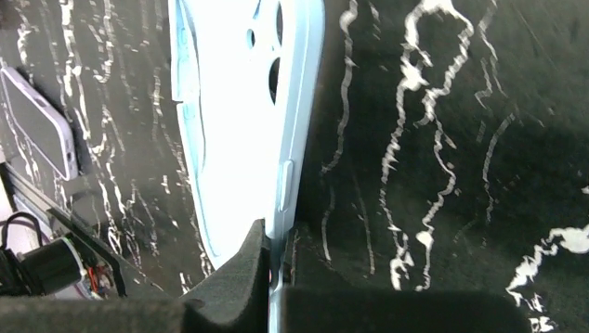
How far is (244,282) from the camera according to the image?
0.086 metres

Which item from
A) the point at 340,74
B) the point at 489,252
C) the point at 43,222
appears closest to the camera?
the point at 489,252

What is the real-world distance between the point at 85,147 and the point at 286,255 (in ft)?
1.193

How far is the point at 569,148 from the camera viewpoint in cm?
12.6

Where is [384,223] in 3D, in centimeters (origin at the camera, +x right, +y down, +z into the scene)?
(4.2, 2.6, 18.5)

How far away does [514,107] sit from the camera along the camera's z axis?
133mm

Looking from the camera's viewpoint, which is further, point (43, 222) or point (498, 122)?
point (43, 222)

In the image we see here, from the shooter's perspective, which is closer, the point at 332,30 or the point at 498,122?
the point at 498,122

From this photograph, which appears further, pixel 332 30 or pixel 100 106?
pixel 100 106

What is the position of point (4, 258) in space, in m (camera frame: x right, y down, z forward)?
(-0.333, 0.106, 0.461)

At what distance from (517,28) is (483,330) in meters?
0.123

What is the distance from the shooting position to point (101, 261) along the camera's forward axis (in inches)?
19.03

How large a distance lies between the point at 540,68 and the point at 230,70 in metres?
0.104

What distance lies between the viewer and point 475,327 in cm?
3.1

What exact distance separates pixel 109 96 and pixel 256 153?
0.759ft

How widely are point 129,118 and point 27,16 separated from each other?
0.183 metres

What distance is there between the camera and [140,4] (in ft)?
0.855

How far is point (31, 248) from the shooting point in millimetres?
722

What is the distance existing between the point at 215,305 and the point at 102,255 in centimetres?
46.8

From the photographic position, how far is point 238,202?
174 mm

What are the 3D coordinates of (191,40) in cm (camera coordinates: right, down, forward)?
(-4.0, -4.9, 16.0)

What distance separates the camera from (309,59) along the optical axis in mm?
104

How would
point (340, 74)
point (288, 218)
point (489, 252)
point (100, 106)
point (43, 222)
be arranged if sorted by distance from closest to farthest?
1. point (288, 218)
2. point (489, 252)
3. point (340, 74)
4. point (100, 106)
5. point (43, 222)
